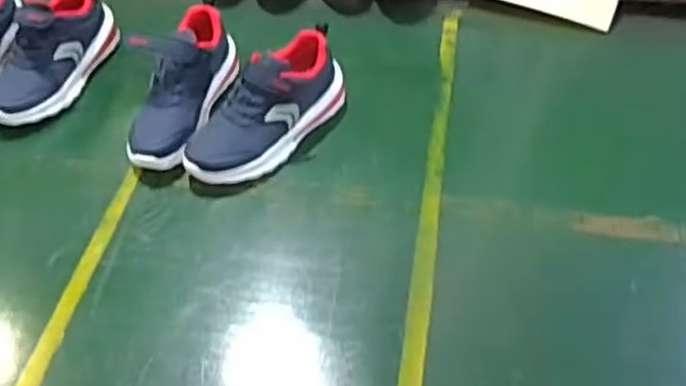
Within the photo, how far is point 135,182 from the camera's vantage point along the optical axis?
80.7cm

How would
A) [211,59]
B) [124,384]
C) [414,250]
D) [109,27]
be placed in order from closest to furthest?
1. [124,384]
2. [414,250]
3. [211,59]
4. [109,27]

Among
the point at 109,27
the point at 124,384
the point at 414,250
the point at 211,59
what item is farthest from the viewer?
the point at 109,27

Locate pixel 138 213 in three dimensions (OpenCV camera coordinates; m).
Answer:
(-0.230, 0.023, 0.775)

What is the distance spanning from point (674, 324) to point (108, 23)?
0.777 metres

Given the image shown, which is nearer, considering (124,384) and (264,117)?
(124,384)

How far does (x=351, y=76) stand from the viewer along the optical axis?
44.67 inches

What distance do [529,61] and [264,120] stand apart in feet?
1.383

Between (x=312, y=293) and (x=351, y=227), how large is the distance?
0.090m

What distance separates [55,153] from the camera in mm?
843

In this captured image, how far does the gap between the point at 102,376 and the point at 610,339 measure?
0.483 m

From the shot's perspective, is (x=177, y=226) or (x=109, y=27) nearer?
(x=177, y=226)

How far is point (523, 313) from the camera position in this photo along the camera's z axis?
0.698 m

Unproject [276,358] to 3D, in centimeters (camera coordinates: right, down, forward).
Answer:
(-6.4, 15.6, 67.0)

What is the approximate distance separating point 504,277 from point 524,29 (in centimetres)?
42.4

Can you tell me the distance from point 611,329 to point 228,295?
376 millimetres

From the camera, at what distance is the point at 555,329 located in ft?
2.262

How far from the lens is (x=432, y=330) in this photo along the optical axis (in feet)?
2.248

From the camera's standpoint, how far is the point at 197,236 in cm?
75.6

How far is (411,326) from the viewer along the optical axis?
27.12 inches

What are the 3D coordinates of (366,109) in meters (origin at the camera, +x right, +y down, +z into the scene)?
(0.033, -0.118, 0.979)

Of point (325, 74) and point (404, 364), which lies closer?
point (404, 364)

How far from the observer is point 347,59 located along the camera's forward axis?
1213 millimetres
